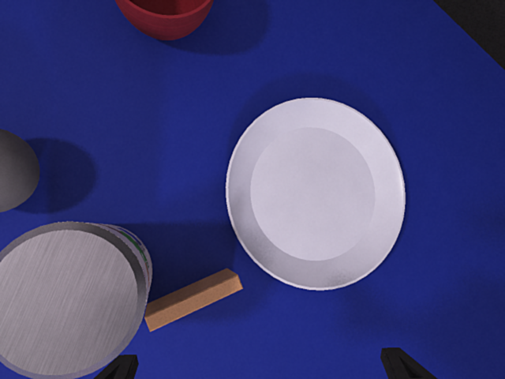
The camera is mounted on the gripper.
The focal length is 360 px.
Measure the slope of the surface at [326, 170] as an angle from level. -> Roughly 0°
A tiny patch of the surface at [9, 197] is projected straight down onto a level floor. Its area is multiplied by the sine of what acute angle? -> Roughly 26°
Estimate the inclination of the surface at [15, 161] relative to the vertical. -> Roughly 40°
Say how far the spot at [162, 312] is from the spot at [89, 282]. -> Roughly 79 millimetres
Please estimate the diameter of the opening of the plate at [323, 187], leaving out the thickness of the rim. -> Roughly 160 millimetres
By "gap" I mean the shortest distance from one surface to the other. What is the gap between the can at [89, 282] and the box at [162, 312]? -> Roughly 4 millimetres
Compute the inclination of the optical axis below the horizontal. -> Roughly 75°
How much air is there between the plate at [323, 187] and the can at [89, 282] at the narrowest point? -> Roughly 67 millimetres
